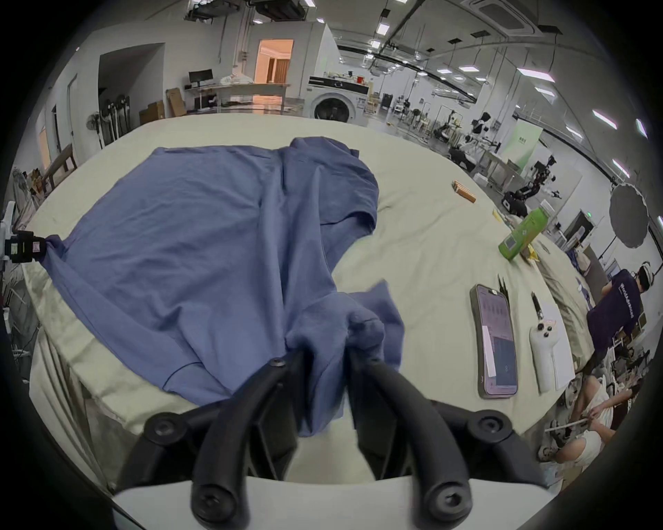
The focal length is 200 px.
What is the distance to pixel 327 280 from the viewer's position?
0.20m

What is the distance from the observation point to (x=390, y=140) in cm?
74.9

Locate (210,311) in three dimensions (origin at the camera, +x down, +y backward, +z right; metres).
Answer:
(0.045, -0.165, -0.118)

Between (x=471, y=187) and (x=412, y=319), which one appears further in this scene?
(x=471, y=187)

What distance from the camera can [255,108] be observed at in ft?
12.59

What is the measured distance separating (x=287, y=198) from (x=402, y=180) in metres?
0.31

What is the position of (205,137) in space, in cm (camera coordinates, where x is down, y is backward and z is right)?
(-41.4, -45.7, -40.5)

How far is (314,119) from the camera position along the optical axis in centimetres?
77.3

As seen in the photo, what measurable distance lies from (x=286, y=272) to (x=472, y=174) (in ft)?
16.92

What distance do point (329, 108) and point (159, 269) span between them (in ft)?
7.04

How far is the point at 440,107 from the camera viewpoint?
16.096 feet

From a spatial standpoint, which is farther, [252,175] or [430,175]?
[430,175]

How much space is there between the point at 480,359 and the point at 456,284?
113 millimetres

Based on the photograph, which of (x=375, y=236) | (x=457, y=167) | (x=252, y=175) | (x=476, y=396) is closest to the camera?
(x=476, y=396)

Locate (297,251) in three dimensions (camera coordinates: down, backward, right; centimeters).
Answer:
(-1.6, -21.4, -3.7)

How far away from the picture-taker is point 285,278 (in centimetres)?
19.8

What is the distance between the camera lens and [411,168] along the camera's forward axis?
1.753 ft

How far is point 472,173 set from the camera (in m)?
3.59

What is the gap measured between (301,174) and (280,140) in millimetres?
281

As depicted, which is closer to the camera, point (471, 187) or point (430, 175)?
point (430, 175)

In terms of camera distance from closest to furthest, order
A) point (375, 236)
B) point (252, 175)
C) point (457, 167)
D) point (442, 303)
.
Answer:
point (442, 303), point (375, 236), point (252, 175), point (457, 167)

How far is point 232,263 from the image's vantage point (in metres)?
0.20

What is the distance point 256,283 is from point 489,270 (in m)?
0.39
